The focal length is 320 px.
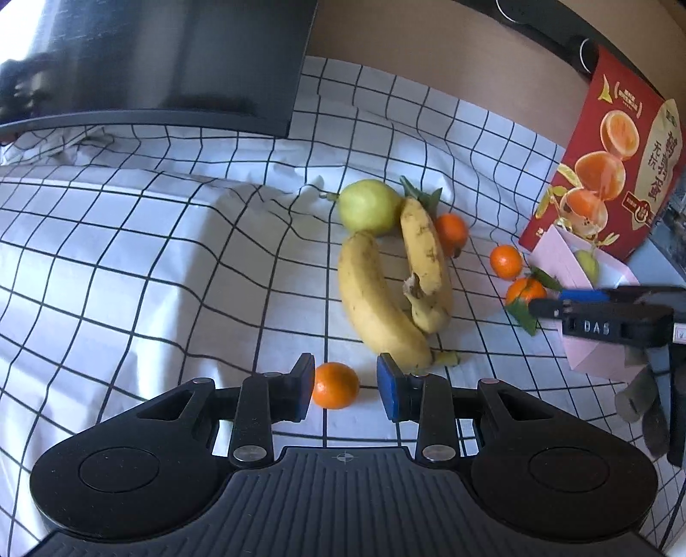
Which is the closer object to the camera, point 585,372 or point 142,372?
point 142,372

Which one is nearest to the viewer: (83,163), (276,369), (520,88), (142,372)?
(142,372)

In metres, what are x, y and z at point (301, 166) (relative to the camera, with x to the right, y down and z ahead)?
(-0.050, -0.137, 0.359)

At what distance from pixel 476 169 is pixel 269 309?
36.6cm

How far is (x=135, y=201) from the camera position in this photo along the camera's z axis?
0.222 meters

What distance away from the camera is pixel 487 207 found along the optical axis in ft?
1.362

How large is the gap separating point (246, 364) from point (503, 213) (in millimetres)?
410

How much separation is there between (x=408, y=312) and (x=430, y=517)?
22.7cm

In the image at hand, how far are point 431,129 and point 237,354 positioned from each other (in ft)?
1.258

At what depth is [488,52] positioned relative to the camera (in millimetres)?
321

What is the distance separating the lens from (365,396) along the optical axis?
20.4 centimetres

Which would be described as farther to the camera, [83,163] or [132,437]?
[83,163]

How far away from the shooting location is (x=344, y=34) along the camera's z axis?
1.044ft

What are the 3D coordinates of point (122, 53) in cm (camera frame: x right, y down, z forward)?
(-22.4, -23.3, 20.2)

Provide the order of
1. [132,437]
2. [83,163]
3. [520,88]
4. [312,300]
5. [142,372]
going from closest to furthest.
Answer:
[132,437] < [142,372] < [312,300] < [83,163] < [520,88]

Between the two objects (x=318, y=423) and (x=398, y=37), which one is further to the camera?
(x=398, y=37)

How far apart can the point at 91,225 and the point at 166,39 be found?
0.189 meters

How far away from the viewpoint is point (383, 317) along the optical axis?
218 mm

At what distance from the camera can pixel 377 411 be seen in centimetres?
19.7

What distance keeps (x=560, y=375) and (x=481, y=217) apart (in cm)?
24.1

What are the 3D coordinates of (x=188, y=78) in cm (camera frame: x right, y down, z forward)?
(-14.7, -19.3, 23.2)

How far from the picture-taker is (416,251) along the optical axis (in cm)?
28.6

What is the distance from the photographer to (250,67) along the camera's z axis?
232mm
